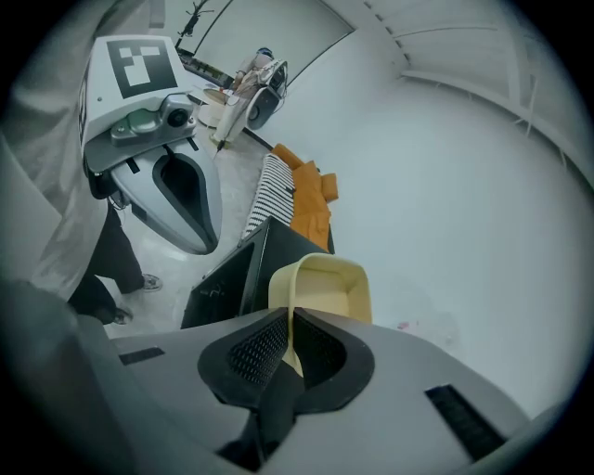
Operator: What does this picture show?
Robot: A wide-angle view from a gripper holding the edge of a pale yellow container in a white room, with another gripper-like device and a person's legs on the left.
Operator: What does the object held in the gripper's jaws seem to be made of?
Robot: It seems to be made of plastic.
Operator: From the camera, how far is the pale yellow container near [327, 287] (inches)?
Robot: The range from the camera to the pale yellow container near [327, 287] is 6.6 inches.
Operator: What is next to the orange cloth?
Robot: A black-and-white striped cloth
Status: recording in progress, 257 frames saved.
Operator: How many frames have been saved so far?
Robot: 257 frames have been saved.
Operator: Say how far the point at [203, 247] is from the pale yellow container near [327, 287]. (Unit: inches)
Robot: The point at [203, 247] and the pale yellow container near [327, 287] sit about 5.7 inches from each other.
